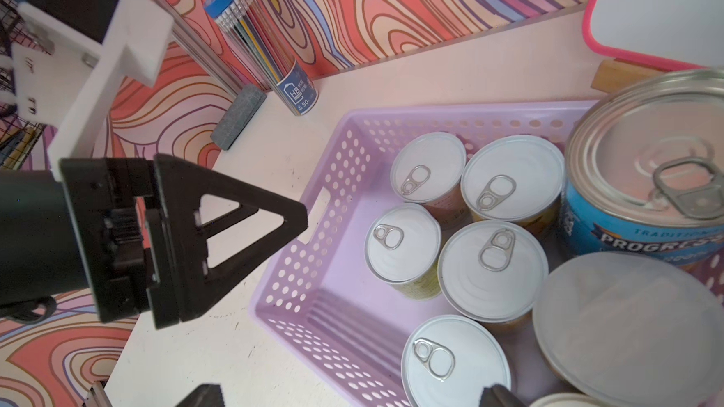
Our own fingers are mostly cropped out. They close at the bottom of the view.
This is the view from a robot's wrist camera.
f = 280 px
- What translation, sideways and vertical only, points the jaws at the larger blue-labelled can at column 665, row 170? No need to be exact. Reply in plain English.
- Translate 16 cm to the right and 6 cm up.
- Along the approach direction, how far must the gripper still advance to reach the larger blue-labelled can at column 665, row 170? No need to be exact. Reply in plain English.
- About 8 cm.
